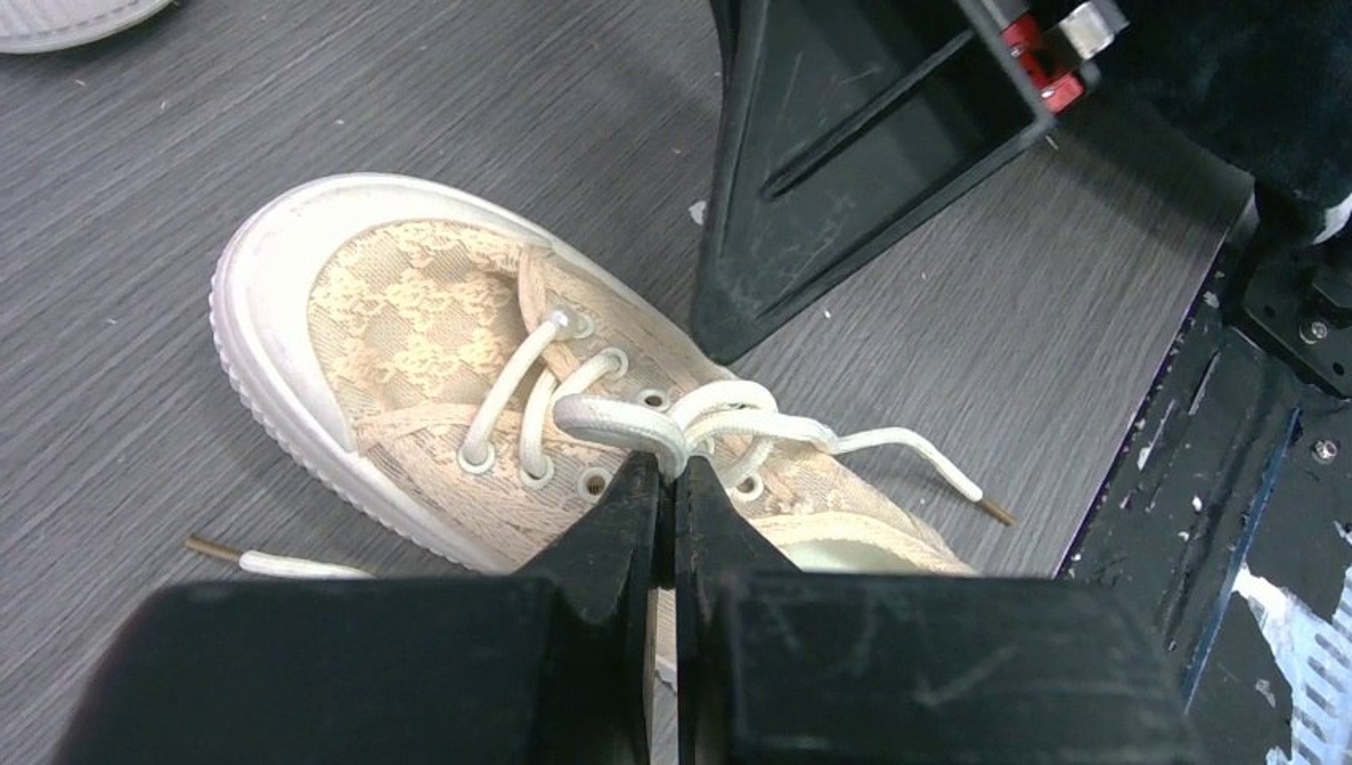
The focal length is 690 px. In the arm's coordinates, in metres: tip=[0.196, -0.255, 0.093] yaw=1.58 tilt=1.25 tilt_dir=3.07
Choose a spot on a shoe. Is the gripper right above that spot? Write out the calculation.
Shoe: at (448, 362)
Where the gripper would land: (663, 469)
Gap right in the picture ≈ -0.052 m
Gap up in the picture ≈ 0.037 m
Picture right, in the arm's axes = (cos(yaw), sin(yaw)) = (cos(1.58), sin(1.58)) = (-0.009, 1.000)
Picture up, in the arm's axes = (-sin(yaw), cos(yaw)) = (-1.000, -0.009)
Move = gap right · picture right + gap up · picture up = -0.052 · (-0.009, 1.000) + 0.037 · (-1.000, -0.009) = (-0.037, -0.052) m
Target = tip + move = (0.196, -0.255) + (-0.037, -0.052) = (0.159, -0.307) m
Length of the move = √((-0.037)² + (-0.052)²) = 0.064 m
Lined up (within 0.02 m)? 0.064 ≥ 0.02, so no
